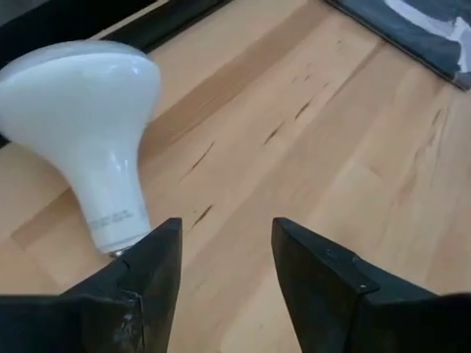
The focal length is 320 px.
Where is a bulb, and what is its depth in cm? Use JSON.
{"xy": [73, 96], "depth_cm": 14.5}
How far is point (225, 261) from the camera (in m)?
0.199
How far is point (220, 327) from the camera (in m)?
0.181
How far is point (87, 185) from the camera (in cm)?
16.2
